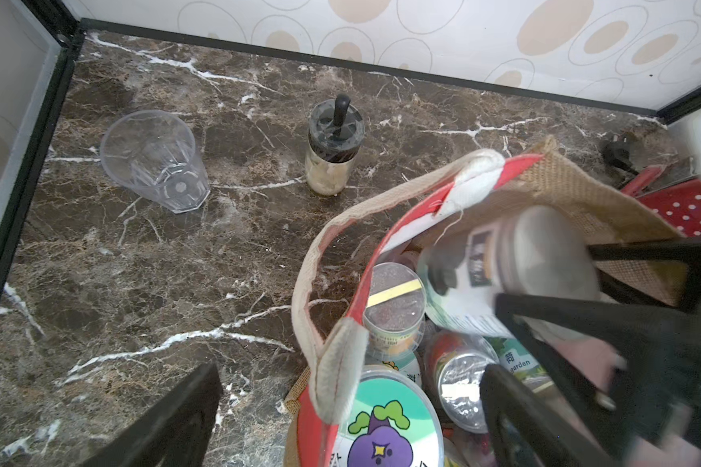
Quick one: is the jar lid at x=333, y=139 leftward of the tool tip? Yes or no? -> yes
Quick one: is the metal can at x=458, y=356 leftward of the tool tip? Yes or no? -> no
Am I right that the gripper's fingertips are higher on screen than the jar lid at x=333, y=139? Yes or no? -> no
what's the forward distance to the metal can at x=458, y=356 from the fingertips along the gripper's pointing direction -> 9.9 cm
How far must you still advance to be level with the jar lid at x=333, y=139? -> 23.4 cm
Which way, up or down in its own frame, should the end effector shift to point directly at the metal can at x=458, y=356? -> down
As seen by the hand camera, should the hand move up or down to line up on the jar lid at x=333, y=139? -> up
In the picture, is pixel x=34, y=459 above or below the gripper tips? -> below
